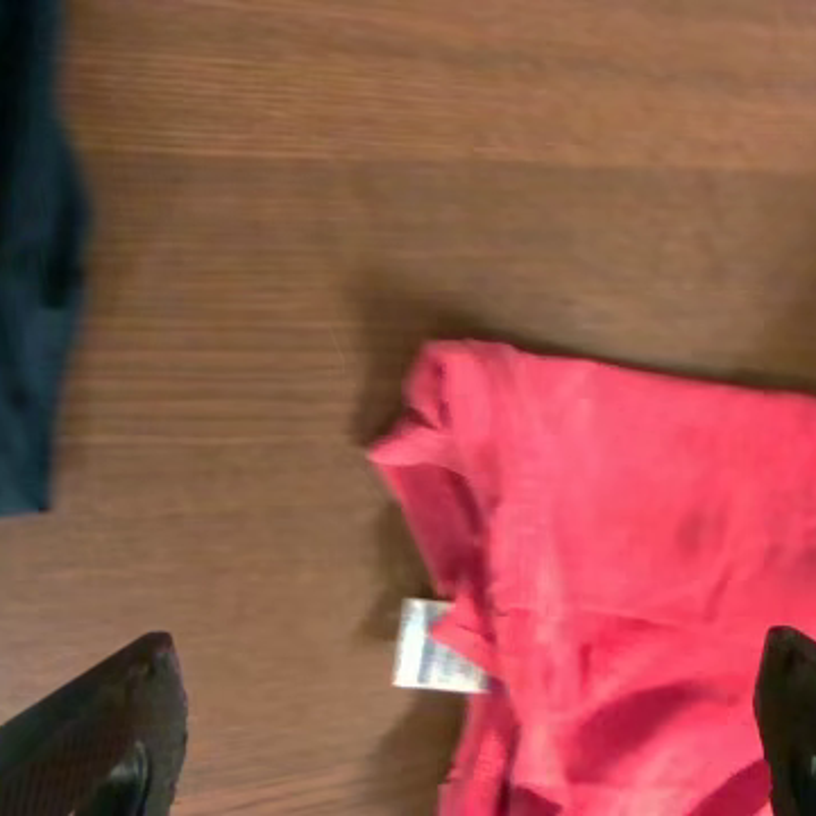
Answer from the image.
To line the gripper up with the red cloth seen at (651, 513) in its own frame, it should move 7 cm right and 10 cm down.
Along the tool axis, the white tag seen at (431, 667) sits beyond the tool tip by 15 cm.
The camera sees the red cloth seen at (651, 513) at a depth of 30 cm.
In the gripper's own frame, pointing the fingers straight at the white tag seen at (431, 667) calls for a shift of 2 cm left and 15 cm down.
